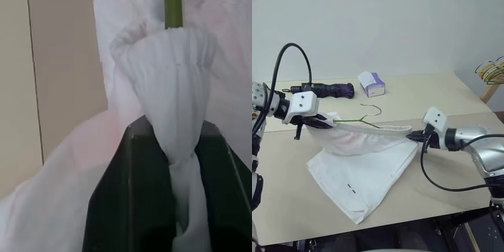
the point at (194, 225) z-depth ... 0.06 meters
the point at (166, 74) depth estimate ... 0.07 meters
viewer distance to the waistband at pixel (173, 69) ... 0.07 meters
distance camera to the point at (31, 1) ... 0.31 meters
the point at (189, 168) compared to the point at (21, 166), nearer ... the point at (189, 168)
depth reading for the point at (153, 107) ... 0.07 meters
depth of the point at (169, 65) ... 0.07 meters
